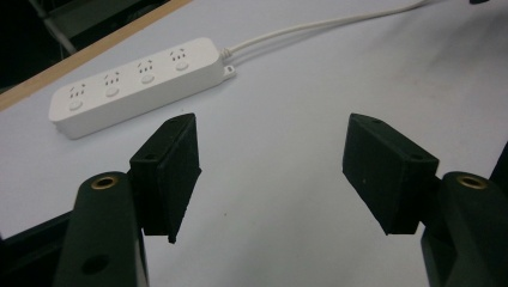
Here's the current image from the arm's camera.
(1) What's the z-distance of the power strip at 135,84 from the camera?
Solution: Roughly 29.9 centimetres.
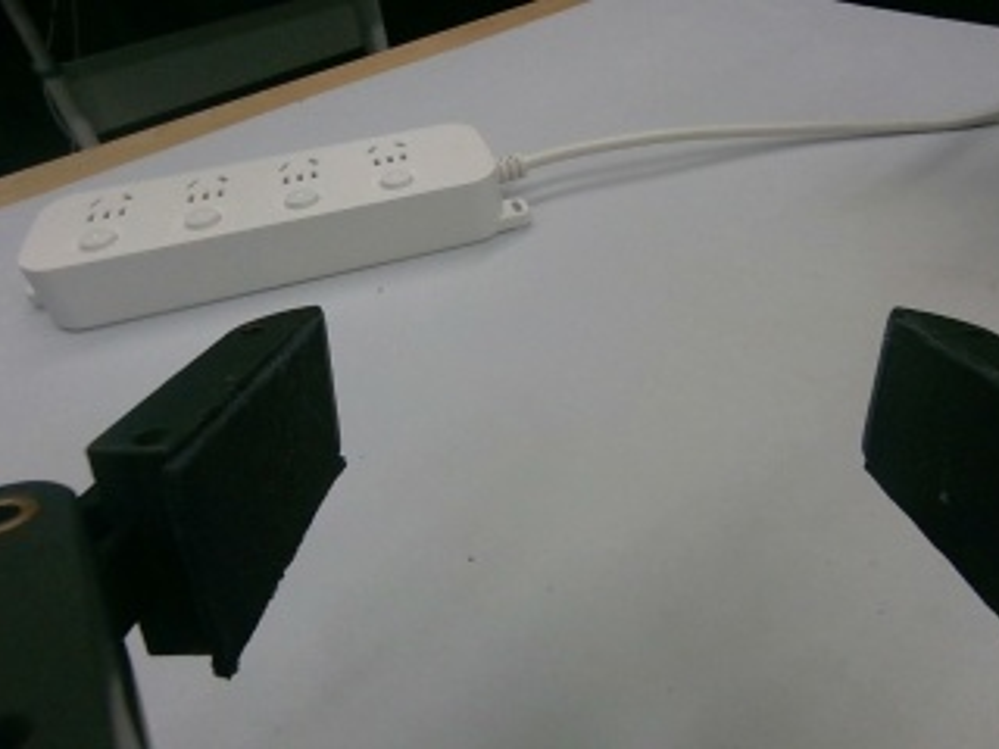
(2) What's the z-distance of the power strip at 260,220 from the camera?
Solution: Roughly 28.9 centimetres.
